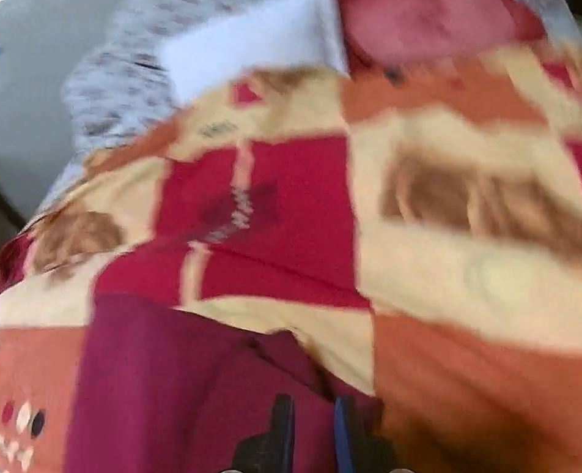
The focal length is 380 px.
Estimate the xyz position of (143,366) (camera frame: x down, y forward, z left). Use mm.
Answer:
(76, 207, 91)

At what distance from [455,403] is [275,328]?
126mm

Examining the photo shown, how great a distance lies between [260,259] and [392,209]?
0.410 feet

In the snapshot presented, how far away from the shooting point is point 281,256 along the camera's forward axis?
11.01 inches

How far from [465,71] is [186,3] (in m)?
0.681

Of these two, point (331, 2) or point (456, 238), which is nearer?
point (456, 238)

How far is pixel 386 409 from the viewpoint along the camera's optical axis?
20.0 cm

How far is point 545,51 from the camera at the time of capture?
44.7cm

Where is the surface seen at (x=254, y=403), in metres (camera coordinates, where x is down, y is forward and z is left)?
(0.087, 0.183, 0.020)

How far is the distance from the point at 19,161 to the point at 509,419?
195.8 centimetres

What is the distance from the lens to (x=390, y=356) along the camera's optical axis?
216mm

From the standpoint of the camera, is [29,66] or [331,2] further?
[29,66]

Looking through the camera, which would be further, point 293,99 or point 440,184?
point 293,99

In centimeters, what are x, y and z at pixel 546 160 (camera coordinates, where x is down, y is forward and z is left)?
(-9.0, 31.1, -25.1)

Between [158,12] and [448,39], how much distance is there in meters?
0.678

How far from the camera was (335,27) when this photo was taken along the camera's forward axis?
711 mm

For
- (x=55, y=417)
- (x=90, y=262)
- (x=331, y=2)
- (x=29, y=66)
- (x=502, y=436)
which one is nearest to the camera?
(x=502, y=436)

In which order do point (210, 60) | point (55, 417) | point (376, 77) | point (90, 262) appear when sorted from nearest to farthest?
1. point (55, 417)
2. point (90, 262)
3. point (376, 77)
4. point (210, 60)

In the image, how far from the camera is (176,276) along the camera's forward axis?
0.956 feet

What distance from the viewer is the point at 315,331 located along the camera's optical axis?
24.1 centimetres

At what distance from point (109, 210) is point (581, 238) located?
1.793 ft

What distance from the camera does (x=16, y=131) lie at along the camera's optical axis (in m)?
1.323

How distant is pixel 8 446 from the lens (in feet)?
0.984
